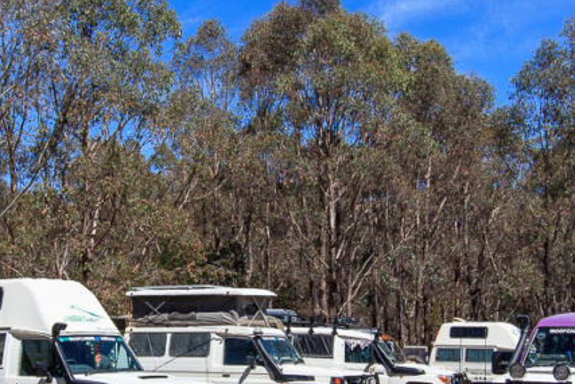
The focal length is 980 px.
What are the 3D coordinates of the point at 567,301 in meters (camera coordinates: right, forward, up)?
(10.19, 36.34, -4.01)

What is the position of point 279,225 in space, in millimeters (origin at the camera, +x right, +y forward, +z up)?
(-354, 41247, -1427)

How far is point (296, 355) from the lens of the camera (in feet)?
62.0

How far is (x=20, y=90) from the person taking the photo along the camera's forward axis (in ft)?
86.3

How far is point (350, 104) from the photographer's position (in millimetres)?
34481

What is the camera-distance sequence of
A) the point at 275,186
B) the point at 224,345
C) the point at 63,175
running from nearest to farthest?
the point at 224,345 < the point at 63,175 < the point at 275,186

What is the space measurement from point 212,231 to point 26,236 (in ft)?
43.8

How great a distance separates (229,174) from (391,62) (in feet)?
23.9

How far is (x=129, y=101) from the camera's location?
27635 millimetres

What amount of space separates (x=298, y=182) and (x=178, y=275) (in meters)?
7.55

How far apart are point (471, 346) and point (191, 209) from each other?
14.6 m

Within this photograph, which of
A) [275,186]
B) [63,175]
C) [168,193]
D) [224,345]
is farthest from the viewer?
[275,186]

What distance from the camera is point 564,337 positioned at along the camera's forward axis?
41.7 ft

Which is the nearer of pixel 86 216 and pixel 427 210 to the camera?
pixel 86 216

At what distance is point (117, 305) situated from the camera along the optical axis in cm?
2782

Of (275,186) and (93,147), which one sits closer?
(93,147)

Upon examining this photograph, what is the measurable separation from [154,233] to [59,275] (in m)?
3.52

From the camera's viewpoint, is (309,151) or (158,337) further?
(309,151)

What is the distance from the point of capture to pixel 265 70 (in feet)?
128

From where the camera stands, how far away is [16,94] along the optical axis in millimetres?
26310

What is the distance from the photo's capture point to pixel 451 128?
40057mm

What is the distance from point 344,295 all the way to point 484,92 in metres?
9.80

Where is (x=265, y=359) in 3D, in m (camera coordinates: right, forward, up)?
(-0.40, 17.99, -3.09)
